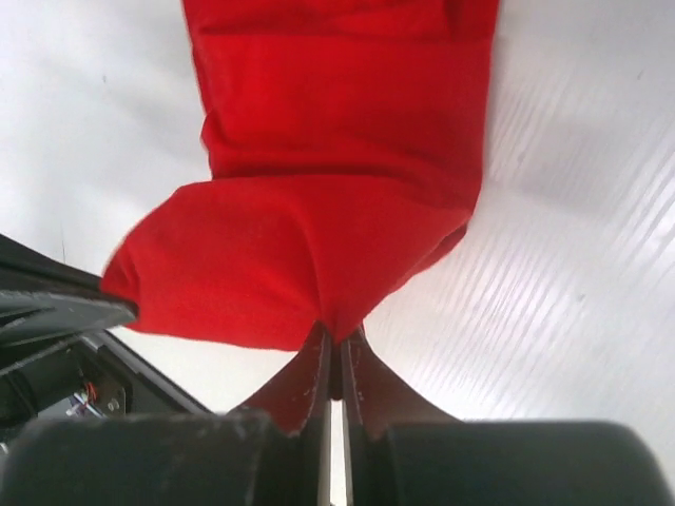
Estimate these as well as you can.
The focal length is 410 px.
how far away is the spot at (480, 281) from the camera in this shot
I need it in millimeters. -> around 227 millimeters
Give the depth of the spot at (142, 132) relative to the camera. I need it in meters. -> around 0.336 meters
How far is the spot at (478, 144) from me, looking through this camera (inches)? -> around 8.0 inches
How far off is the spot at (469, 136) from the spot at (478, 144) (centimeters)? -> around 0.6 centimeters
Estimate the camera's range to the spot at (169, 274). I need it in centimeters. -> around 20.7 centimeters
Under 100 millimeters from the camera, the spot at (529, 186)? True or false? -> false
